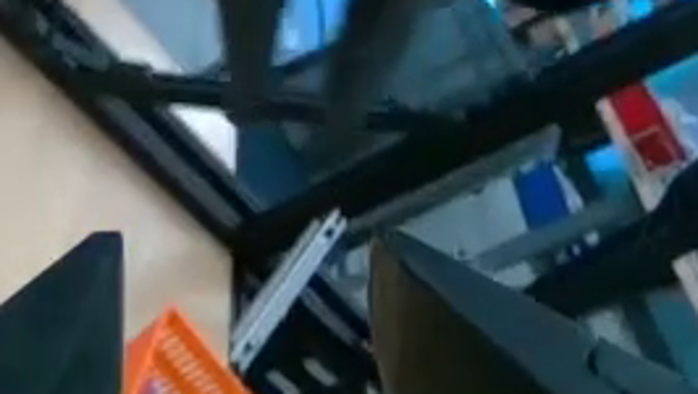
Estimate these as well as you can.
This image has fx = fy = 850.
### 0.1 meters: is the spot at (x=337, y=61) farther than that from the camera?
Yes.

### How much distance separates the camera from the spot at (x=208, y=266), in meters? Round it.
0.73 meters.

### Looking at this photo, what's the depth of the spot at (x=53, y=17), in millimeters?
611 millimeters.

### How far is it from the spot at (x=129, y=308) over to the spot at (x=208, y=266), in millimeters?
135 millimeters.

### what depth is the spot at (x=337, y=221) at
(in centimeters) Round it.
75 centimeters.

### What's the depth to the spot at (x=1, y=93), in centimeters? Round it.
56 centimeters.

